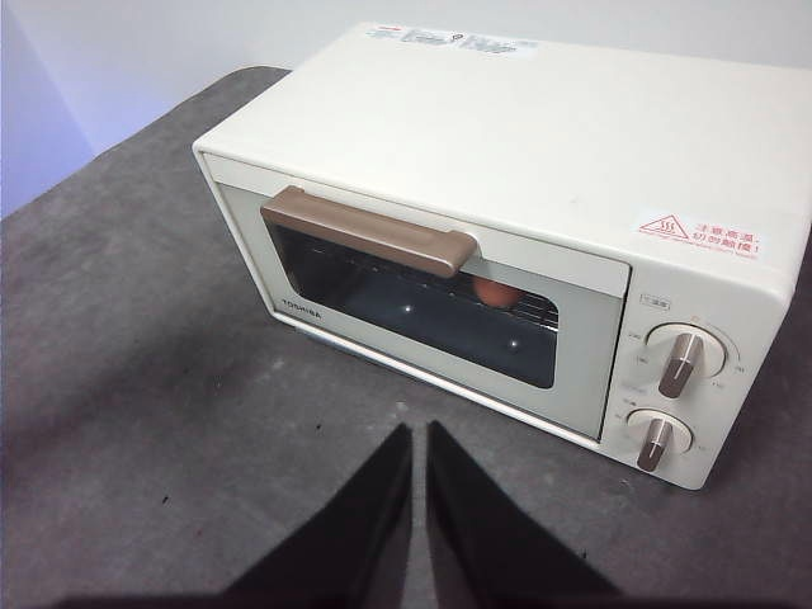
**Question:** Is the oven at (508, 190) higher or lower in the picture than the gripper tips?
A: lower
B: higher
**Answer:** B: higher

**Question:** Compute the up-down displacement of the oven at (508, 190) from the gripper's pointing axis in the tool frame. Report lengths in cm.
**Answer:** Up 1.7 centimeters

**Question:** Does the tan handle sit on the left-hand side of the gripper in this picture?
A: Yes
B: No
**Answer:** A: Yes

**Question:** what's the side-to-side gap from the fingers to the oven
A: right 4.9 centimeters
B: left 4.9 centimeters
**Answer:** A: right 4.9 centimeters

